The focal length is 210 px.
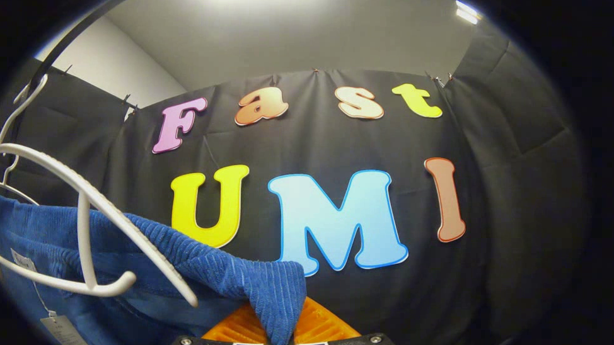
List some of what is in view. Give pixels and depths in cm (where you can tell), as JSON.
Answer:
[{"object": "white tag", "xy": [68, 338]}, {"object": "blue garment", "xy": [229, 268], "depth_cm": 10.0}]

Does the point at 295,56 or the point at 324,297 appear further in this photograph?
the point at 295,56

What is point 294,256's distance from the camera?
44.9 cm

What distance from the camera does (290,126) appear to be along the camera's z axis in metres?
0.697

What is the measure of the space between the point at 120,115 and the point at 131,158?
1.556 feet

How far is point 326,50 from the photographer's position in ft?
5.788

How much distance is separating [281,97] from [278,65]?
1.543m

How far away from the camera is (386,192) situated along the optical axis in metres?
0.521

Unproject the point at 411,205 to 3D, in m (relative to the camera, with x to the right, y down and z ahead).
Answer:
(0.292, 0.093, 0.502)

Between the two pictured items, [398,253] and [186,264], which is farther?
[398,253]

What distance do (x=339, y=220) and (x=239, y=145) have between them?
444 millimetres

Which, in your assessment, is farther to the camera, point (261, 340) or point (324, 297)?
point (324, 297)

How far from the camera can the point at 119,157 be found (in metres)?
0.679

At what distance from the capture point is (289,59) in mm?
1878

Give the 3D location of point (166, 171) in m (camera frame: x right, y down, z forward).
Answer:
(-0.542, -0.022, 0.652)

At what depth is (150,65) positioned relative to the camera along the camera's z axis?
136.8 cm

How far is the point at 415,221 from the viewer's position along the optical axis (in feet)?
1.571

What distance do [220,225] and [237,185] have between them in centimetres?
14.9
